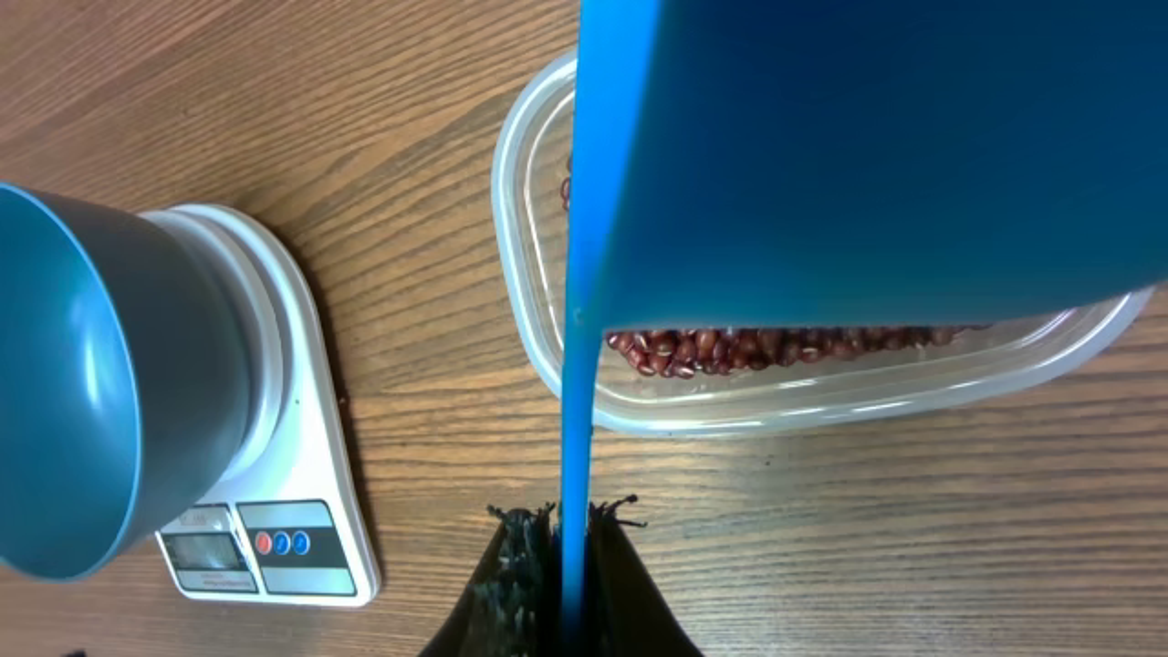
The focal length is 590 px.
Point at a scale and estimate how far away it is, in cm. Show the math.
Location: (269, 544)
Opposite edges: (253, 220), (270, 603)
Size in pixels = √((270 - 253)² + (603 - 220)²) = 383 px
Real size ≈ 20.9 cm
Distance from the camera = focal length · real size / size in pixels = 590 · 20.9 / 383 = 32.2 cm
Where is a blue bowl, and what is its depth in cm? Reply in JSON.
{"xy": [156, 391], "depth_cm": 21.6}
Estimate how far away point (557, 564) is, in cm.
7.4
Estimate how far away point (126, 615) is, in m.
0.404
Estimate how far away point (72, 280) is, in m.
0.293
